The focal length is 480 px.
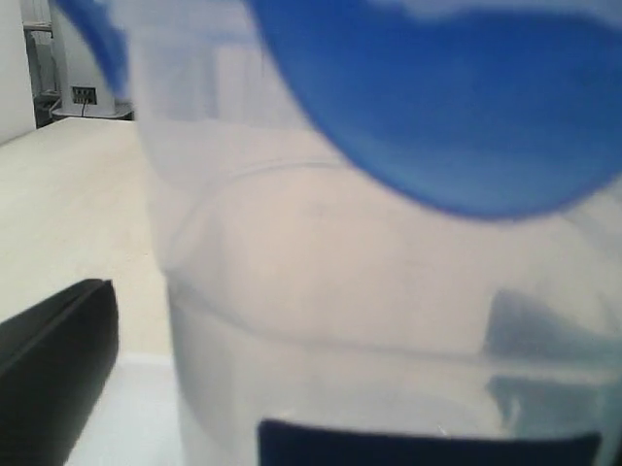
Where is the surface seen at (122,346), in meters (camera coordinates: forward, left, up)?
(0.244, 0.094, -0.069)

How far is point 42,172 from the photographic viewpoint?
0.478m

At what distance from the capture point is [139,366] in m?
0.222

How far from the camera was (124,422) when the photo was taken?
0.645 ft

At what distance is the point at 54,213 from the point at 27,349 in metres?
0.342

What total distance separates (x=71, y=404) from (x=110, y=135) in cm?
57.2

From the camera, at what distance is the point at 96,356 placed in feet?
0.363

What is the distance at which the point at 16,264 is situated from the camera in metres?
0.312

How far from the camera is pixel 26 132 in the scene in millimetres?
605

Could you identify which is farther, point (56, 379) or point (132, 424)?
point (132, 424)

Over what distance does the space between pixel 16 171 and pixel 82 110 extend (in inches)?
87.34

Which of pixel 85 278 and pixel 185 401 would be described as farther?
pixel 85 278

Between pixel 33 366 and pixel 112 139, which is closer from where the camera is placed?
pixel 33 366

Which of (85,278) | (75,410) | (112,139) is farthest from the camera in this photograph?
(112,139)

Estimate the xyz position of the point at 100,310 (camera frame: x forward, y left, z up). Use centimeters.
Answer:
(11.1, 4.8, -2.3)

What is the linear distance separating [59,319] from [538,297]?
27.3 cm

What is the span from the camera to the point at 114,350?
120mm

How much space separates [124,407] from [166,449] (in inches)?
1.19

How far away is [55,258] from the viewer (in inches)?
12.64

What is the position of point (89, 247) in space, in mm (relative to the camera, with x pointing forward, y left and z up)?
(339, 154, -26)

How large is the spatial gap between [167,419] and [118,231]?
19.8 centimetres

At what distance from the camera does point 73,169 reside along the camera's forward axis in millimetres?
491

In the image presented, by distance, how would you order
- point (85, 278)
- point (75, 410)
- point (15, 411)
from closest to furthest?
point (15, 411)
point (75, 410)
point (85, 278)
